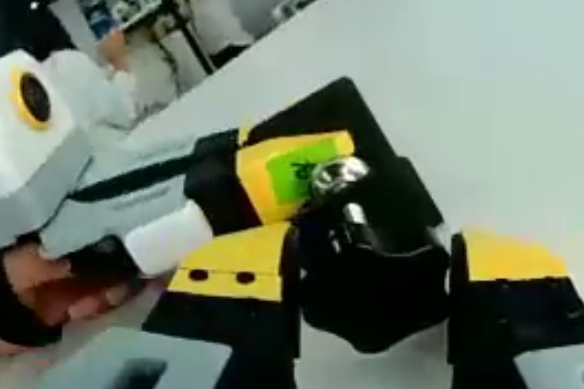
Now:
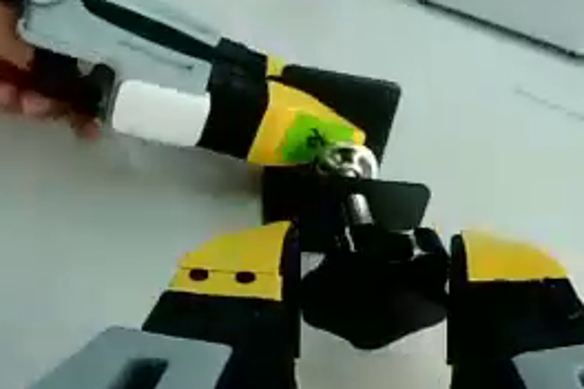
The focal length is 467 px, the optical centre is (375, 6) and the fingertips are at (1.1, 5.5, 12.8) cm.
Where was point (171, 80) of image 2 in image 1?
[159, 210]
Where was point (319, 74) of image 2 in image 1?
[280, 115]
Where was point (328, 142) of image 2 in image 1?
[314, 165]
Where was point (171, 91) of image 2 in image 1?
[162, 219]
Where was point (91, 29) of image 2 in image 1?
[89, 215]
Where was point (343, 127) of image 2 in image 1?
[323, 141]
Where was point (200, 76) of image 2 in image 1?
[176, 191]
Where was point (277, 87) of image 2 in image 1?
[246, 152]
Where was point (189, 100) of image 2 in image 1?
[179, 215]
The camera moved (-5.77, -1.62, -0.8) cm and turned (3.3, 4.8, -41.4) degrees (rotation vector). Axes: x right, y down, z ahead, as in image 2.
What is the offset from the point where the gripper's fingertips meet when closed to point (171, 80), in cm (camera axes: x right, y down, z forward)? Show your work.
Match in image 1: (159, 210)
Lens distortion: too large to triangulate
Estimated depth ≈ 14.1 cm
Right of the camera ≈ -6.7 cm
Down from the camera ≈ 2.4 cm
From the fingertips = (right, down, depth) − fingertips = (-6.7, 2.4, 14.1) − (1.1, 5.5, 12.8) = (-7.8, -3.1, 1.3) cm
Is that point where the fingertips would close? no
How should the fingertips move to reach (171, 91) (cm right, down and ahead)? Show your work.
Match in image 1: (162, 219)
Lens distortion: too large to triangulate
Estimated depth ≈ 13.9 cm
Right of the camera ≈ -6.6 cm
Down from the camera ≈ 2.7 cm
From the fingertips = (right, down, depth) − fingertips = (-6.6, 2.7, 13.9) − (1.1, 5.5, 12.8) = (-7.7, -2.8, 1.1) cm
Is that point where the fingertips would close? no
